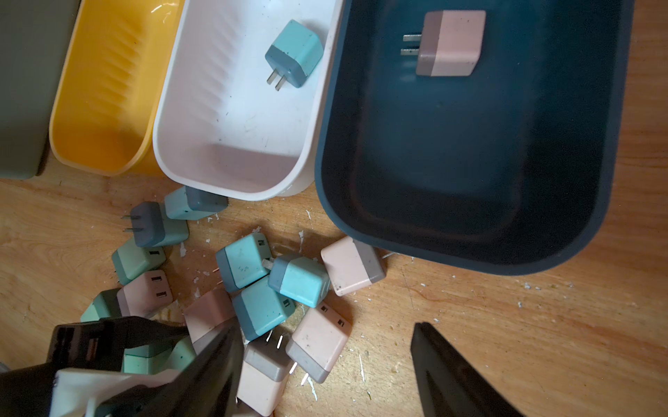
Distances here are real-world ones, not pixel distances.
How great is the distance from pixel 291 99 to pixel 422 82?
0.133 meters

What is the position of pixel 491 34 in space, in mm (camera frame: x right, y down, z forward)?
(144, -138, 205)

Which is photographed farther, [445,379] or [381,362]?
[381,362]

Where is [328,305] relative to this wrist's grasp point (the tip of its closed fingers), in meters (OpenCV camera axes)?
(0.001, 0.039, 0.125)

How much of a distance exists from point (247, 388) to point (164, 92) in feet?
0.877

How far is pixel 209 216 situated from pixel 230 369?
21.5 cm

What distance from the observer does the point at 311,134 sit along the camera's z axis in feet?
0.571

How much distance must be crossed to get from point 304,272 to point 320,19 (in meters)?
0.251

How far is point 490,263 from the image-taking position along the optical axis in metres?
0.132

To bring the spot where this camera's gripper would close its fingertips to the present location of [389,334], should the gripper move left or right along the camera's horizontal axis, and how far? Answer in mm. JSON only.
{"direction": "right", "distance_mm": 55}

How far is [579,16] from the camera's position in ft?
0.522

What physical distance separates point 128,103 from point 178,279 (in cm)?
24.6

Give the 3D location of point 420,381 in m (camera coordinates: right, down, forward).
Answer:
(0.033, 0.059, 0.083)

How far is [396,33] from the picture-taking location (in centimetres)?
22.8

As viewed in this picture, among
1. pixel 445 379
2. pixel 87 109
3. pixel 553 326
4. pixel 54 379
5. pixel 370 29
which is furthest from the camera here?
pixel 87 109

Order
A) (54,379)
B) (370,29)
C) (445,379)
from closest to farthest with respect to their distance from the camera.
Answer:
1. (445,379)
2. (54,379)
3. (370,29)

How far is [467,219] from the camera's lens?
0.636ft

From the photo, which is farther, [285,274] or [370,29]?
[370,29]

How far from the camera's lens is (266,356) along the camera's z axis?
0.206 meters

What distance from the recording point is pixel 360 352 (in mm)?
210

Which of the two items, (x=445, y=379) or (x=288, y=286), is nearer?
(x=445, y=379)

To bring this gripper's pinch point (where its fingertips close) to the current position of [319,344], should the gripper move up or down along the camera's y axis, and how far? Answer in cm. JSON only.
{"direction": "down", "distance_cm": 5.9}

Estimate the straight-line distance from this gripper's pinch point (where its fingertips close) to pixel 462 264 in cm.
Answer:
9.1

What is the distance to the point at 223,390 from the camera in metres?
0.083

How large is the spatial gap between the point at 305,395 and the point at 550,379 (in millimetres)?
196

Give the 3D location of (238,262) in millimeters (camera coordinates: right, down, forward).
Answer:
(-85, 53, 224)

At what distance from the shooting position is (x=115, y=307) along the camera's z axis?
273mm
